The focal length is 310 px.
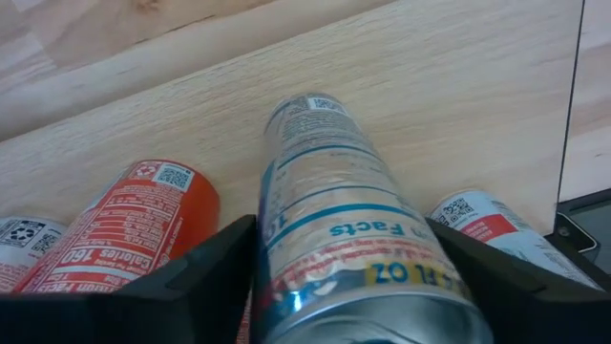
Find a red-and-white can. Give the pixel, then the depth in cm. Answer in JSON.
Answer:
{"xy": [477, 220], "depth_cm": 18.3}

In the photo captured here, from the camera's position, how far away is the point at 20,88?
194mm

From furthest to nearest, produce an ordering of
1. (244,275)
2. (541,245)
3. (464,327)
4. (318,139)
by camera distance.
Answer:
1. (541,245)
2. (318,139)
3. (244,275)
4. (464,327)

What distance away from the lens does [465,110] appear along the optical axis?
0.181m

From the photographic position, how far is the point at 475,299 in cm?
7.2

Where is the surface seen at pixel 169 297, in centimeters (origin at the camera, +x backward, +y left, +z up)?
(-5.4, 2.4, -2.2)

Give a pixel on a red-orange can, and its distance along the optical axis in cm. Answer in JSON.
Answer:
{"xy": [125, 225], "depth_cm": 12.2}

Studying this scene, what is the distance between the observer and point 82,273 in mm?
101

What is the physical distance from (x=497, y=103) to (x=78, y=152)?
242mm

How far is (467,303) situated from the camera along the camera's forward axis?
6.2 cm

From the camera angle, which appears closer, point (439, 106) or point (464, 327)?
point (464, 327)

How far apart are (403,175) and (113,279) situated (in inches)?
6.41

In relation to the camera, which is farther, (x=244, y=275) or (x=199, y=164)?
(x=199, y=164)

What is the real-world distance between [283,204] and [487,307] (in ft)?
0.180

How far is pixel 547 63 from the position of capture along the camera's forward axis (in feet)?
0.564

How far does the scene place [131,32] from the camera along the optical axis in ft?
0.604

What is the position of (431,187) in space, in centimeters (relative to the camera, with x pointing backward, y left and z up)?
(-20.6, -8.2, -0.8)

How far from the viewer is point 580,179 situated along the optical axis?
10.74 inches

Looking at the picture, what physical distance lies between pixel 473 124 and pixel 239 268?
0.546 ft
